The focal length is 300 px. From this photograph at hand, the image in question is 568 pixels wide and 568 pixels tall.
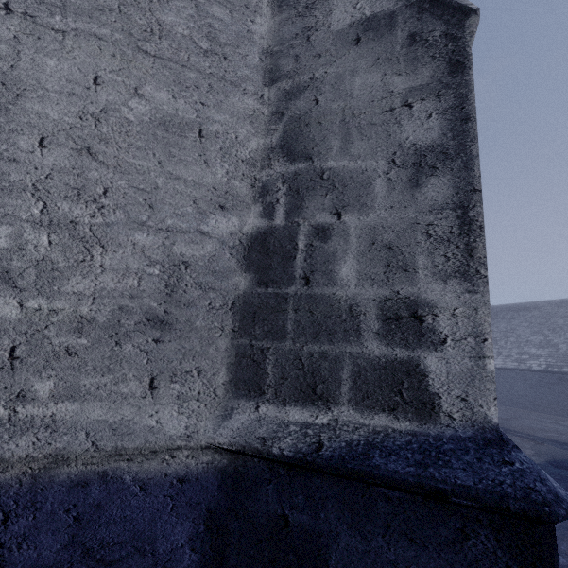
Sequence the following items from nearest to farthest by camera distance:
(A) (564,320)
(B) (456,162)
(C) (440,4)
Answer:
(B) (456,162)
(C) (440,4)
(A) (564,320)

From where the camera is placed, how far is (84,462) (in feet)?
4.65

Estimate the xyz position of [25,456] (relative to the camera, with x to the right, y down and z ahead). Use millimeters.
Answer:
(-1126, 754, 1362)

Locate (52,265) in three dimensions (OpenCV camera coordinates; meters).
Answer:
(-1.22, -0.10, 1.61)

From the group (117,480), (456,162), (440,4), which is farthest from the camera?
(440,4)

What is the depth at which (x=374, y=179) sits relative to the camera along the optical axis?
1.82m

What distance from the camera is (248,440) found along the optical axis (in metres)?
1.59

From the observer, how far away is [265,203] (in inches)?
82.2

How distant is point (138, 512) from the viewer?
145 centimetres

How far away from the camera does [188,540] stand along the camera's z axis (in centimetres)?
152

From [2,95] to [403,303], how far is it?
8.02 feet

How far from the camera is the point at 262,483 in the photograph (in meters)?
1.56

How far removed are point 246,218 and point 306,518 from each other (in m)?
1.71

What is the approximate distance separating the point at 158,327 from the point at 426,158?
1.84m

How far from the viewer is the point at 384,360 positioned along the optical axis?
1.58m

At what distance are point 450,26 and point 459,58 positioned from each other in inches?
9.7

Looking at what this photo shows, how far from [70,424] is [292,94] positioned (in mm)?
2483

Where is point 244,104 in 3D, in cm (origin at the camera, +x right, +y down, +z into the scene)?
(-29, -134, 222)

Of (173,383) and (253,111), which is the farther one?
(253,111)

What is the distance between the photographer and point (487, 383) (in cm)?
140

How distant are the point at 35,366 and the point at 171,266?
81cm

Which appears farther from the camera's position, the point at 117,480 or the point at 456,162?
the point at 456,162

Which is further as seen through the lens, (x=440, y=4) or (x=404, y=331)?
(x=440, y=4)
